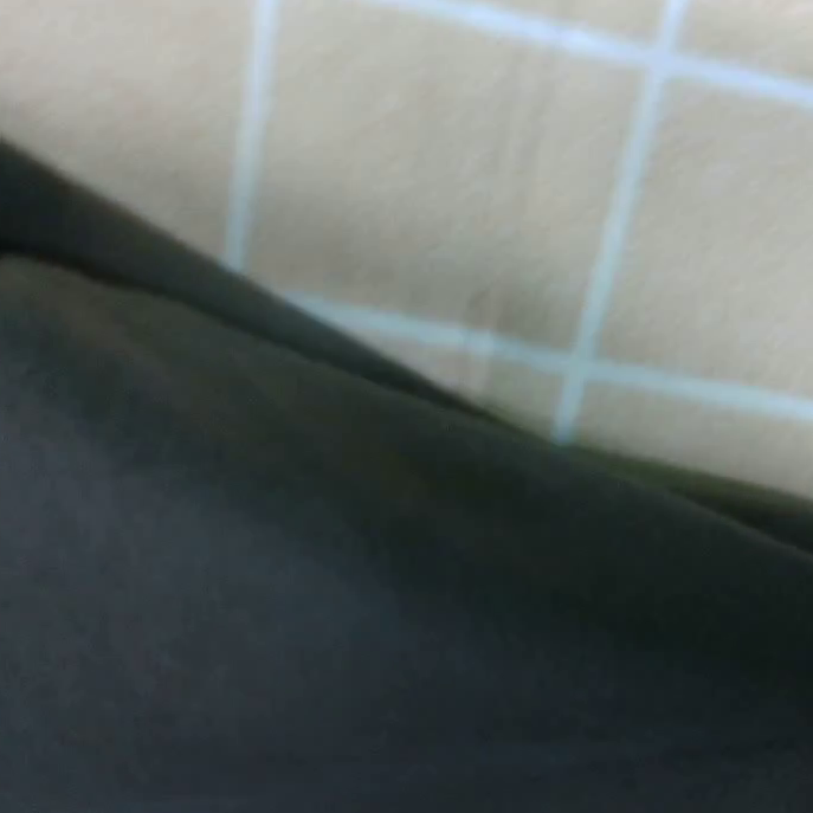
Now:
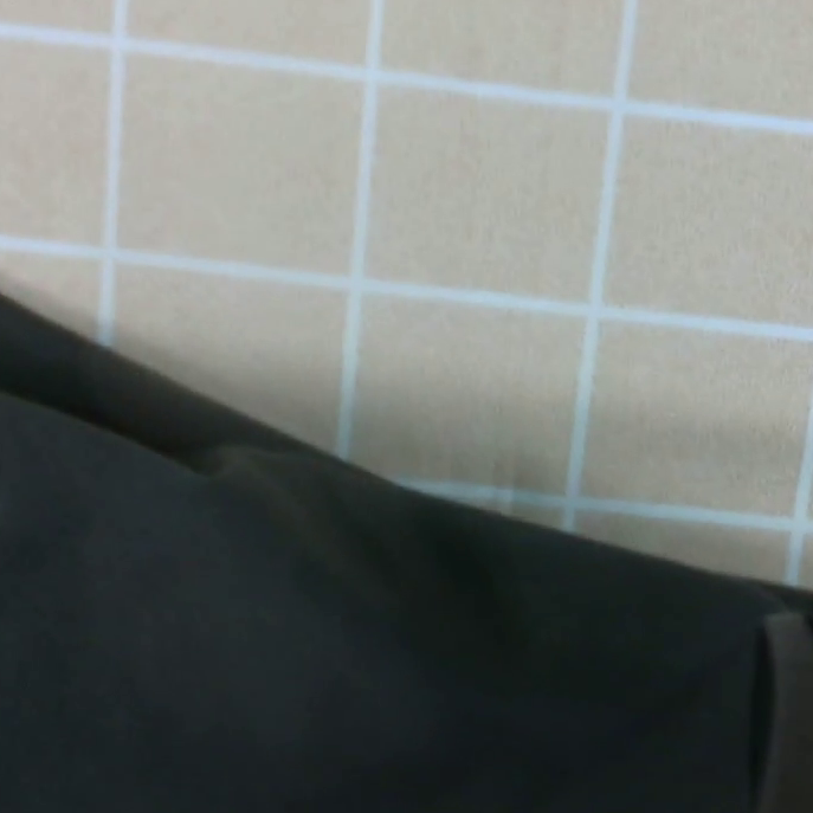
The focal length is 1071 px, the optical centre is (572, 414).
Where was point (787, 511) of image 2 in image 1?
out of view
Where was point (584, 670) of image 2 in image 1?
[576, 615]
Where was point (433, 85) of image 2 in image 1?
out of view
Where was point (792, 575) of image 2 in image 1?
out of view
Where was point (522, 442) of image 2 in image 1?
[517, 266]
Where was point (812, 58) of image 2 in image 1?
out of view
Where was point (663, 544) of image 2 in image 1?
[707, 437]
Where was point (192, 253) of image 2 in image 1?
out of view
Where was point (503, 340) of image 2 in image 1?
[503, 100]
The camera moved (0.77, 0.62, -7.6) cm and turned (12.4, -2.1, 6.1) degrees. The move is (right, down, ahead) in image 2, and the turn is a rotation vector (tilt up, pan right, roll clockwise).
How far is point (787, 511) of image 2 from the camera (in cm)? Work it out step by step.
Same point in image 1: out of view, so can't triangulate
Depth ≈ 22.3 cm
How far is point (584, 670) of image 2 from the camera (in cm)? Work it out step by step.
Same point in image 1: (576, 615)
Lens distortion: small
With the camera's turn undone = (576, 615) rotated by (-12.4, 2.1, -6.1) degrees = (653, 865)
Parallax in y = 865 - 670 = 195 px
Pixels from centre = 865 - 414 = 451 px
Depth = (focal length · move down - pixels from centre · move ahead) / parallax = (1071 · 0.62 - 451 · (-7.6)) / 195 = (664.02 - (-3427.6)) / 195 = 4091.62 / 195 = 21.0 cm
